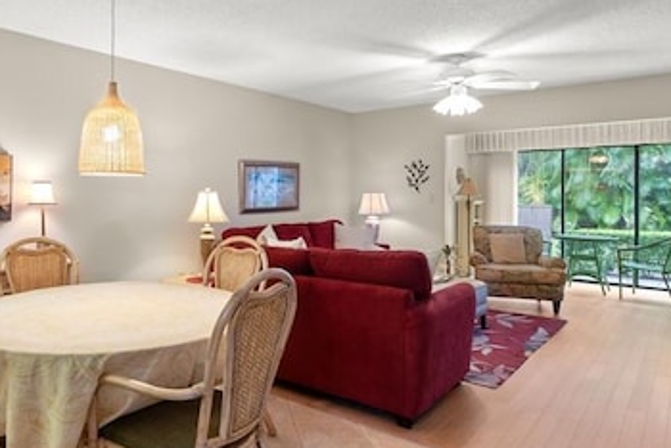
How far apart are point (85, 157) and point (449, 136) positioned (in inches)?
214

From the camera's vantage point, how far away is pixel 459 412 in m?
3.19

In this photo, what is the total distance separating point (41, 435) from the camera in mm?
1547

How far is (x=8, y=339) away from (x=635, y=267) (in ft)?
21.0

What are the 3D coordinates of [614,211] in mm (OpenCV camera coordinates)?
(3298, -192, 6819)

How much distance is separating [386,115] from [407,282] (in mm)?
4811

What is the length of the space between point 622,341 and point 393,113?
390 cm

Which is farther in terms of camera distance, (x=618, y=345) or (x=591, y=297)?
(x=591, y=297)

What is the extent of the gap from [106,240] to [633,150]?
605 centimetres

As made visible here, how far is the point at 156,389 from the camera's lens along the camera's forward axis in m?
1.54

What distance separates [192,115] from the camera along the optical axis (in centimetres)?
494

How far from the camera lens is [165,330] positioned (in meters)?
1.84

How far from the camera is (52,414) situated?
60.0 inches

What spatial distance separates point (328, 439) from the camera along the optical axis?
9.00 feet

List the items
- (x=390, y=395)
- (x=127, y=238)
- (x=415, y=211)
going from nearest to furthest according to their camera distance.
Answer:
(x=390, y=395)
(x=127, y=238)
(x=415, y=211)

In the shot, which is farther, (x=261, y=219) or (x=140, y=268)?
(x=261, y=219)

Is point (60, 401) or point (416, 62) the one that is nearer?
point (60, 401)

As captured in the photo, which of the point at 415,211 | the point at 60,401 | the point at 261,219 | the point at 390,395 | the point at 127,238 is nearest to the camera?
the point at 60,401

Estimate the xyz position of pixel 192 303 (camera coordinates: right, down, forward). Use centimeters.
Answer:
(-67, 36, 225)

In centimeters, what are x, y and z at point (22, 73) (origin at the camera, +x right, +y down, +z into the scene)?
(-239, -115, 339)

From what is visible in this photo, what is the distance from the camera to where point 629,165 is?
6.66 m

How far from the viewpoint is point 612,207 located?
22.4ft

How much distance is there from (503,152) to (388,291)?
4.48m
